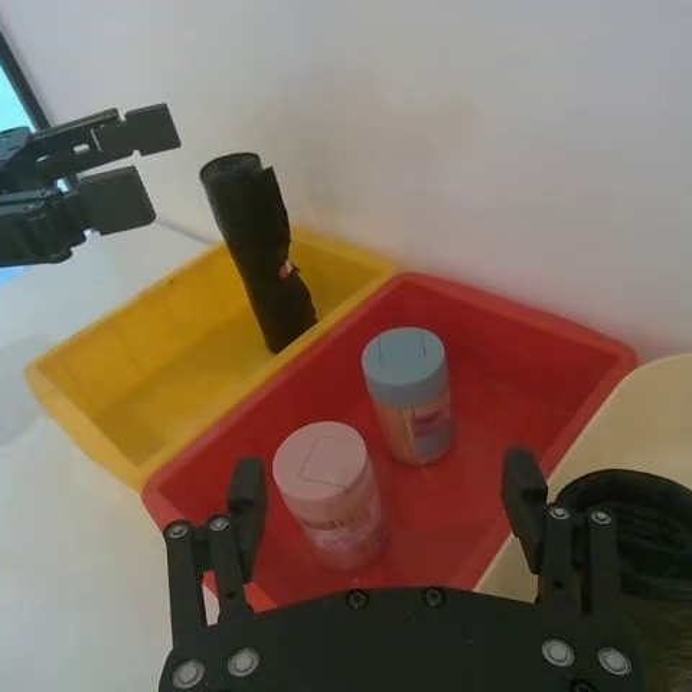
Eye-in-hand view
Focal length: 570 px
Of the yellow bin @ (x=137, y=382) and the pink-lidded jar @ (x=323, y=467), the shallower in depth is the pink-lidded jar.
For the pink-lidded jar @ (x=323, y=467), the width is 4.3 centimeters.
